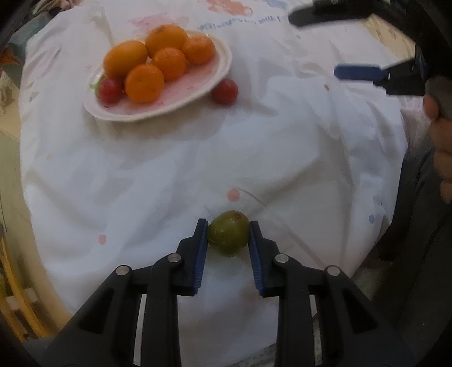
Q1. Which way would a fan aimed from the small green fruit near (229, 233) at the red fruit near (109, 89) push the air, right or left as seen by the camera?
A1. left

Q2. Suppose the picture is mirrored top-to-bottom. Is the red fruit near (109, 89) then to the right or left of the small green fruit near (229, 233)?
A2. left

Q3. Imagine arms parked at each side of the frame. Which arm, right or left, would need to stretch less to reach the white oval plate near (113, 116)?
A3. left

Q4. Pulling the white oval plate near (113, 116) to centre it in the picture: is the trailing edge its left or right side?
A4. left

